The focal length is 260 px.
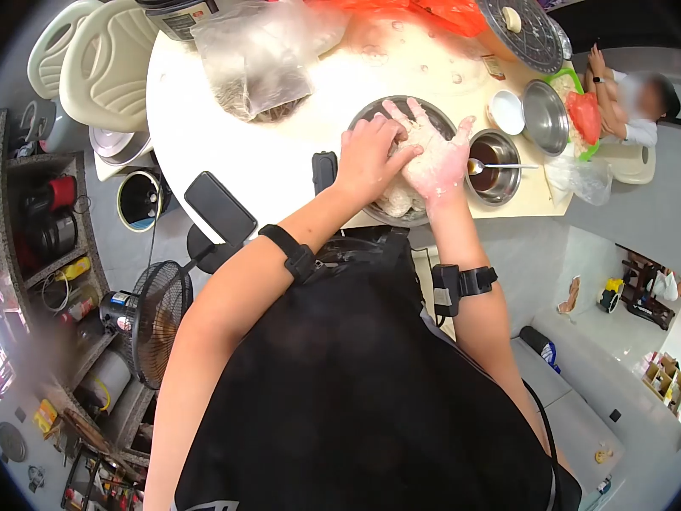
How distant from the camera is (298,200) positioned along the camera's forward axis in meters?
0.51

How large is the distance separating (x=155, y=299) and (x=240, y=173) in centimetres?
44.0

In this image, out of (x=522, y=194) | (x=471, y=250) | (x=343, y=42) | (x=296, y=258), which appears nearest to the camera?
(x=296, y=258)

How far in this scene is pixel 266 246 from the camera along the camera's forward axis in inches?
11.05

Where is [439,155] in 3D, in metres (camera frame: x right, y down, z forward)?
(0.141, -0.144, 0.335)

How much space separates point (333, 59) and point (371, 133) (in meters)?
0.27

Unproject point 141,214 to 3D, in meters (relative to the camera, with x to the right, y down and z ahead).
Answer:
(-0.936, -0.198, 0.953)

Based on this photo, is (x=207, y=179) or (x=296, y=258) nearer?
(x=296, y=258)

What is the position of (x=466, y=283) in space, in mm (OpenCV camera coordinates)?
(173, 37, 328)

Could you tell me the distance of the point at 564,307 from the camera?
1689 mm

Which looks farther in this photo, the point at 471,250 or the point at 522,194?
the point at 522,194

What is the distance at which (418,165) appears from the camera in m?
0.35

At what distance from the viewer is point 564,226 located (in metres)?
1.49

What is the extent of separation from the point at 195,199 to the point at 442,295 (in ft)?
1.58

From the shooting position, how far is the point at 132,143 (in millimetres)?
667

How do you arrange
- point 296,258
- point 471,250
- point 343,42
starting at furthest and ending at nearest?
point 343,42, point 471,250, point 296,258

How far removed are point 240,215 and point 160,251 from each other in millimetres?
979

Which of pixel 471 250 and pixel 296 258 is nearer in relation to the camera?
pixel 296 258

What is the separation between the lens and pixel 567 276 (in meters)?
1.64

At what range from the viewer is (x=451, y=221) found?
0.34 meters

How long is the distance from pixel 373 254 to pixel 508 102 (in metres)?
0.49

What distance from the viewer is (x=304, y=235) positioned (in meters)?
0.30

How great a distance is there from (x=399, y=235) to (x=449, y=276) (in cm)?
16.6
